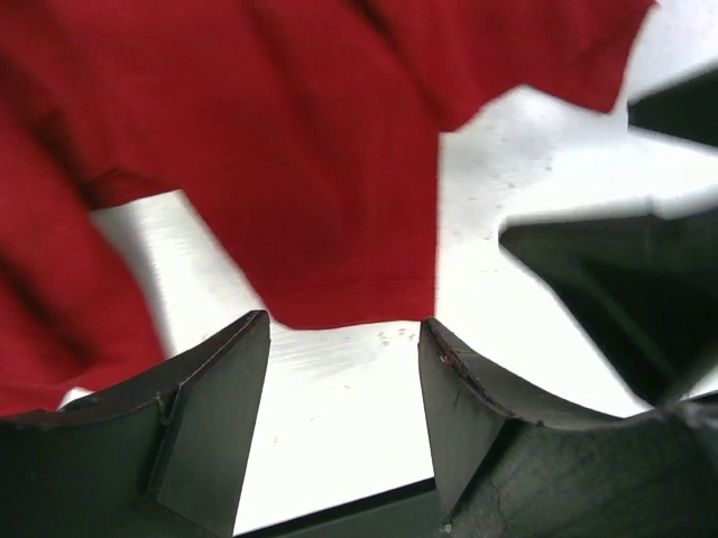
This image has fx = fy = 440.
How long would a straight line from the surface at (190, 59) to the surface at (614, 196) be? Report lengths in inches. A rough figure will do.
About 9 in, straight-line.

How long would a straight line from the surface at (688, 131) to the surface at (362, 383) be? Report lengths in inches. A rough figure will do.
About 8 in, straight-line.

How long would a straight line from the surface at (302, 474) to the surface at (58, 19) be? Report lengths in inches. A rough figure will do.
About 10 in, straight-line.

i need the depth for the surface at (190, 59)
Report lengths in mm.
179 mm from the camera.

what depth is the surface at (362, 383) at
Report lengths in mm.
260 mm from the camera.

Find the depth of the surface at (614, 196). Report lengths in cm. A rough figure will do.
I'd estimate 26 cm.

